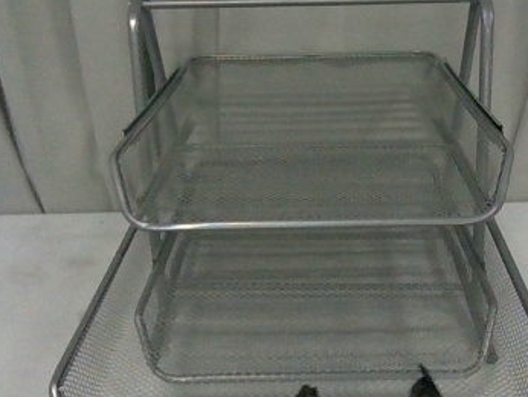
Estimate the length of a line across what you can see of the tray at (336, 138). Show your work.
True size ≈ 25.5 cm
Opposite edges: (120, 144), (503, 137)
Apparent size = √((503 − 120)² + (144 − 137)²) = 383 px
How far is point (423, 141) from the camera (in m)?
0.693
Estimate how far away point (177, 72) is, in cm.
58.5
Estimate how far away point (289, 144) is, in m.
0.698
